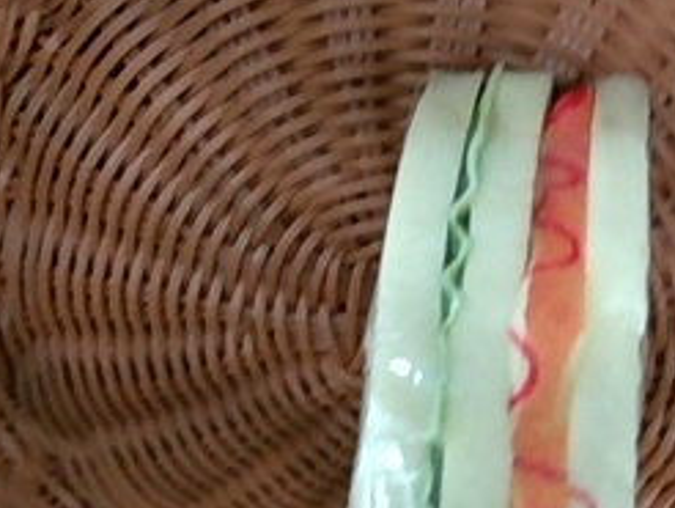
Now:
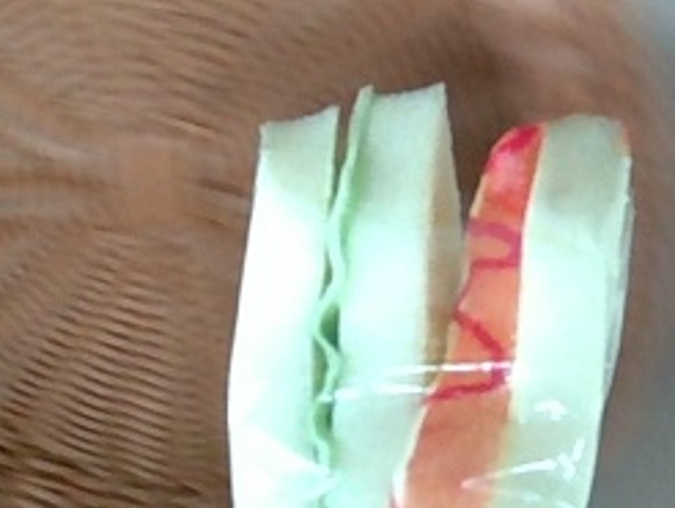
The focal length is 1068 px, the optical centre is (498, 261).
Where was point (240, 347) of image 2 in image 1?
moved
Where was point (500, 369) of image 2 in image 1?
moved
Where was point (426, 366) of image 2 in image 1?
moved
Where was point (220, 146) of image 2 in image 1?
hidden
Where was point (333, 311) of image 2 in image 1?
moved
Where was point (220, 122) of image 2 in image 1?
hidden
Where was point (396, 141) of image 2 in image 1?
moved
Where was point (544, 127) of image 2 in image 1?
moved
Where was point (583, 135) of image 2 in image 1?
moved
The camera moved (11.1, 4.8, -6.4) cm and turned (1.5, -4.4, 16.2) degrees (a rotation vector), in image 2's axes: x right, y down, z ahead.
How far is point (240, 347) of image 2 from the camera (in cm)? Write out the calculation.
In image 1: it moved, so can't triangulate
Depth by eye ≈ 13.5 cm
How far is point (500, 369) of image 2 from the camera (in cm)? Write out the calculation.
In image 1: it moved, so can't triangulate
Depth by eye ≈ 12.9 cm
